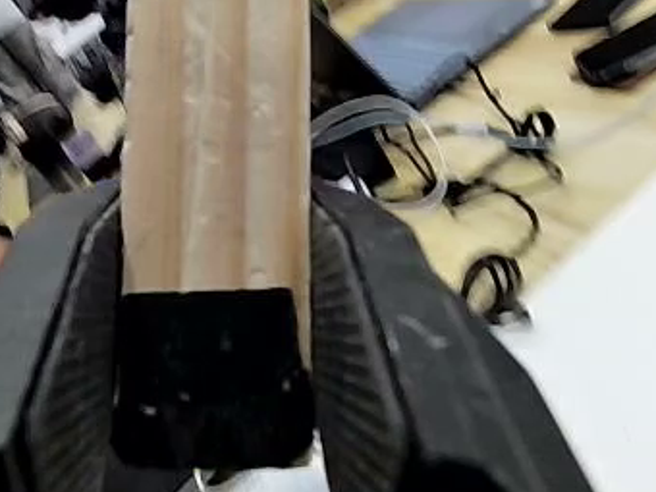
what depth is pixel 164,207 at 8.3 centimeters
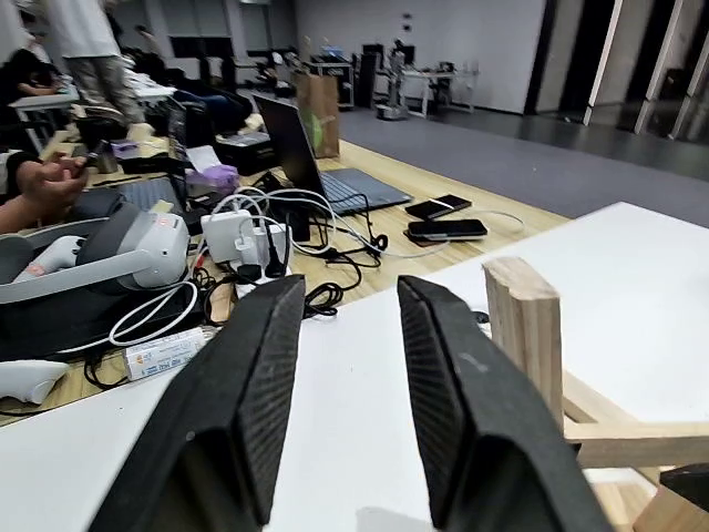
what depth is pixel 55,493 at 29.0 centimeters
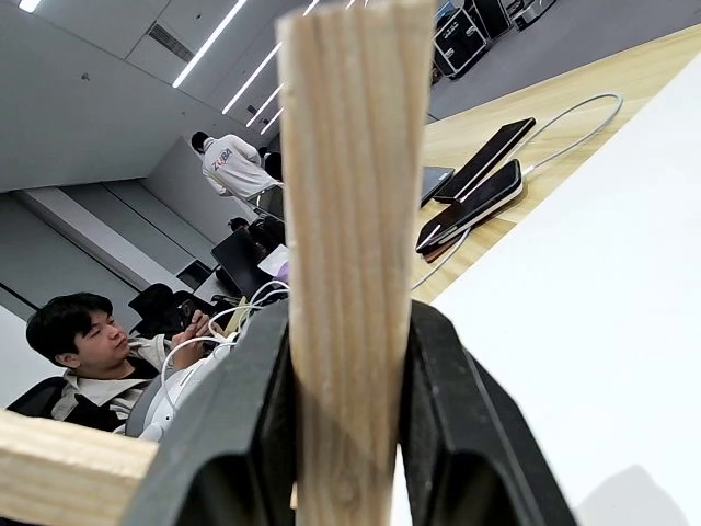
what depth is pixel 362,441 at 7.1 centimeters
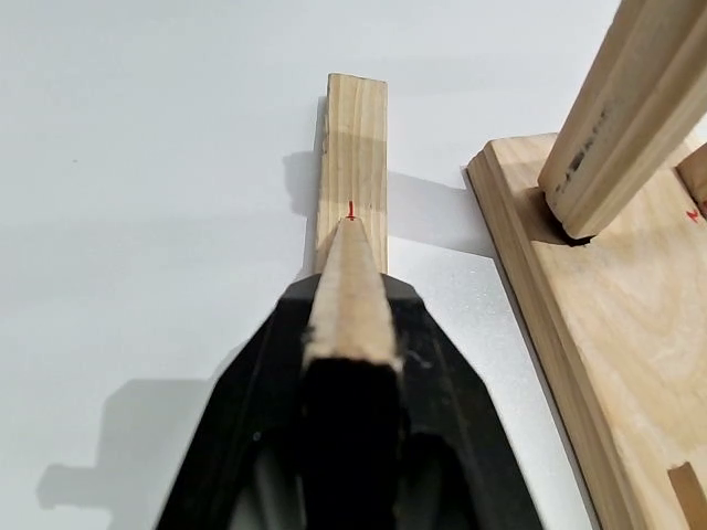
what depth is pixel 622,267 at 15.0 centimeters
